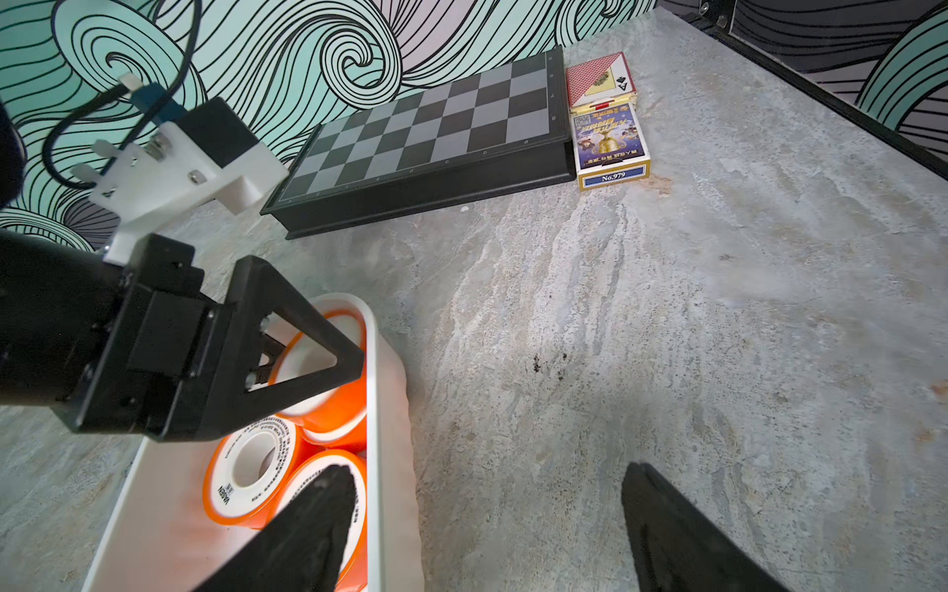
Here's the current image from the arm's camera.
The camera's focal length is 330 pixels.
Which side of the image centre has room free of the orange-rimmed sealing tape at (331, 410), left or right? right
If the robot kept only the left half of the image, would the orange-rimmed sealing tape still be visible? yes
